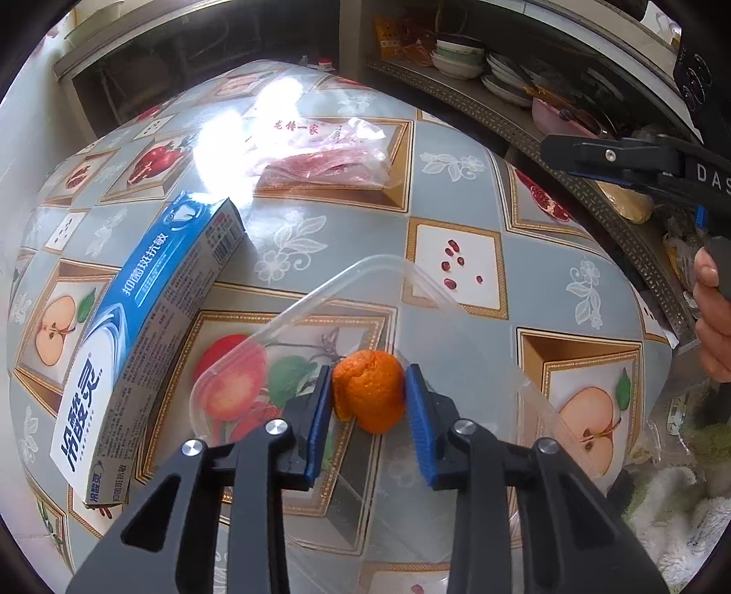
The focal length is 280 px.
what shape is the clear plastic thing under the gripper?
It's roughly rectangular with rounded corners.
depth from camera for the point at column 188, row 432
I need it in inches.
4.6 inches
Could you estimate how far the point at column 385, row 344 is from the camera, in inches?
5.8 inches
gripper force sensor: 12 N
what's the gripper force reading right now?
The gripper force reads 12 N.
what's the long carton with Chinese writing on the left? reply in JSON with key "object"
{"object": "toothpaste box"}
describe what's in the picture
A black two-fingered gripper is at a small orange fruit-like object over a clear plastic tray, on a table with a fruit-patterned cover that also holds a long box and a plastic packet.
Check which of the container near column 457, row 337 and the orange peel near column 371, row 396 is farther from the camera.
the container
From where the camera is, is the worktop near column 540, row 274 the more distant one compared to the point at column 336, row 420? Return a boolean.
true
